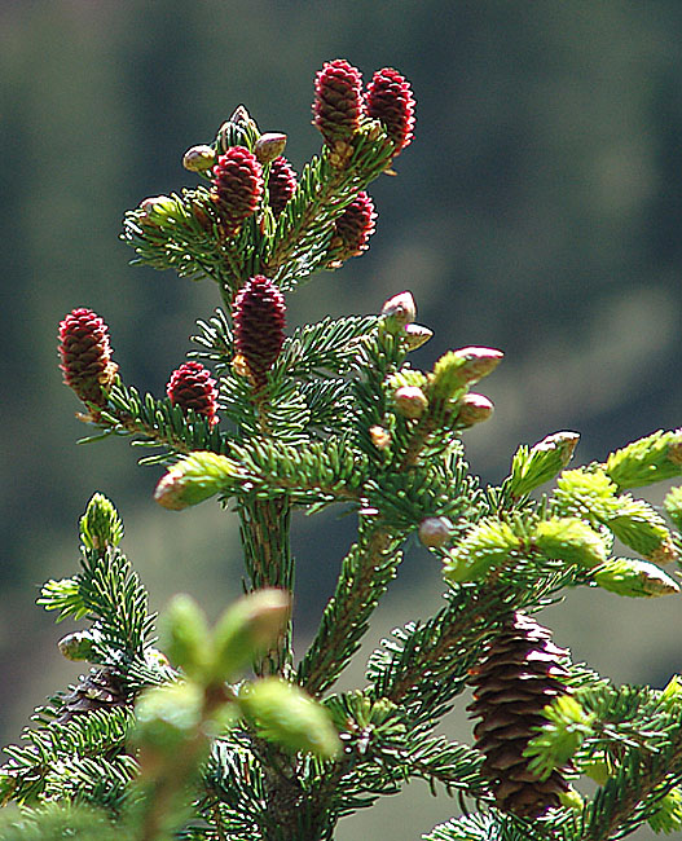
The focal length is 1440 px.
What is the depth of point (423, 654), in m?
0.488
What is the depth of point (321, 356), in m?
0.536
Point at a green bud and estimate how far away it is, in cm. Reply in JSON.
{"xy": [289, 717], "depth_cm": 31.8}
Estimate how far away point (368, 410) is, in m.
0.482
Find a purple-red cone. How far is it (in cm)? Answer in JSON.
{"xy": [258, 326], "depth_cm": 48.3}
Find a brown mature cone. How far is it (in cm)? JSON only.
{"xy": [517, 713], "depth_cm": 49.0}
